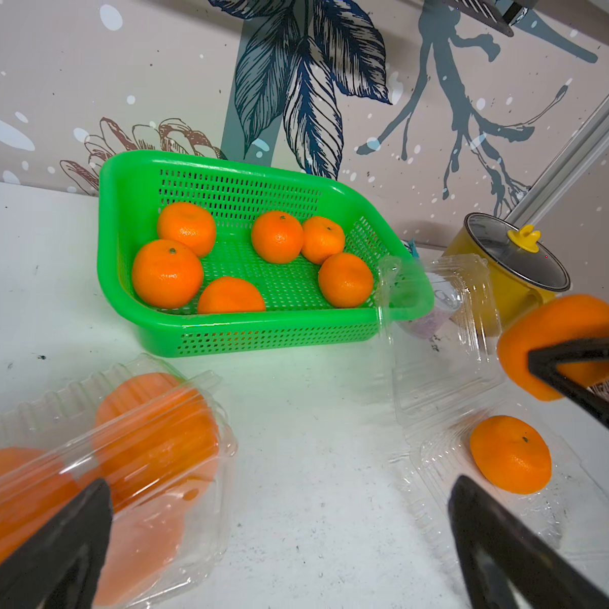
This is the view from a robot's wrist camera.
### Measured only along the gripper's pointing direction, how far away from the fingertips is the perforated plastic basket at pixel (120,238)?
25.3 centimeters

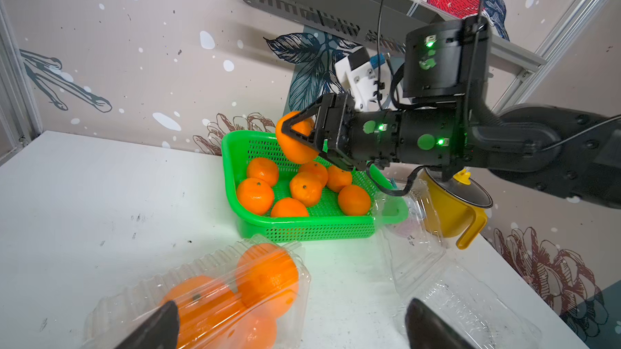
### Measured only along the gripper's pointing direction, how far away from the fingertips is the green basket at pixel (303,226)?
26.3 centimeters

